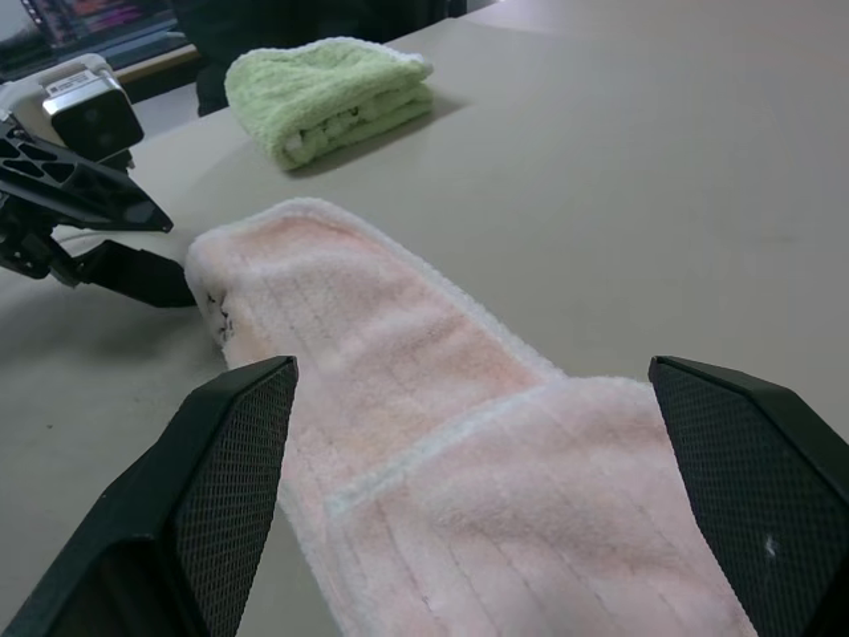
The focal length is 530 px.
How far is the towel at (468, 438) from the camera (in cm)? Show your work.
Actual span ≈ 12.3 cm
Opposite edges: (288, 515), (611, 378)
Apparent span = √((611 − 288)² + (515 − 378)²) = 351 px
Distance = focal length × actual span ÷ apparent span = 530 × 12.3 ÷ 351 = 18.6 cm
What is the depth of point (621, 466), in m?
0.16
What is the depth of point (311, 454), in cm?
19.8
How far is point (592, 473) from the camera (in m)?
0.17
